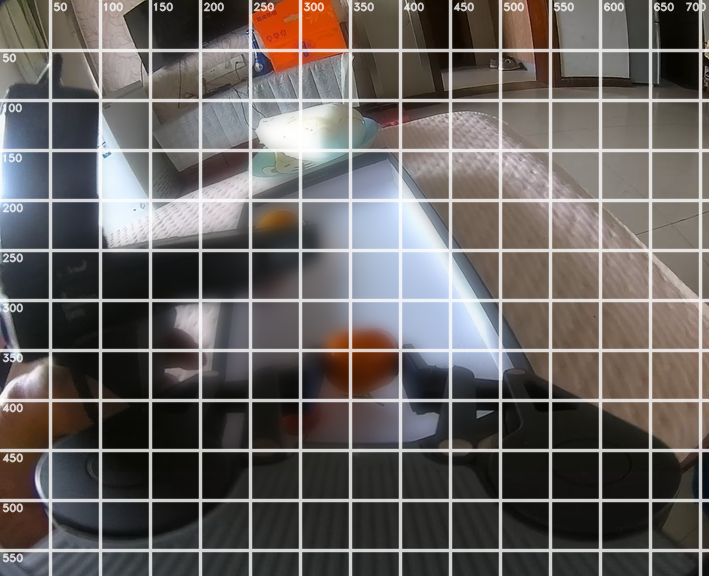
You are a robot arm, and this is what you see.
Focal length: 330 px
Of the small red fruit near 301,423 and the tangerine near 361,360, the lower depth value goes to the tangerine.
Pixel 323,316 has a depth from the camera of 25.5 centimetres.
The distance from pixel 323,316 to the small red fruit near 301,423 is 9.7 centimetres.
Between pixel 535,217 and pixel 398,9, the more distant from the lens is pixel 398,9.
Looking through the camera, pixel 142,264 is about 8.6 centimetres away.
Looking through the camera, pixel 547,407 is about 7.0 centimetres away.
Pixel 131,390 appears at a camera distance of 9.4 centimetres.
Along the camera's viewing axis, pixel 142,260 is 8.6 centimetres out.
